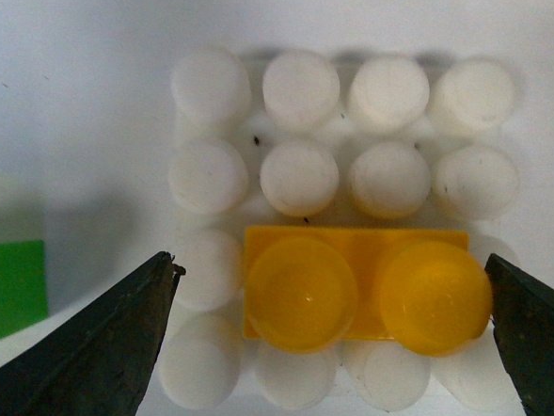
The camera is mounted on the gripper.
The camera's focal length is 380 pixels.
Question: Find the left/right offset of the block @ (364,291) relative to the tips of the gripper.
Answer: right: 10 mm

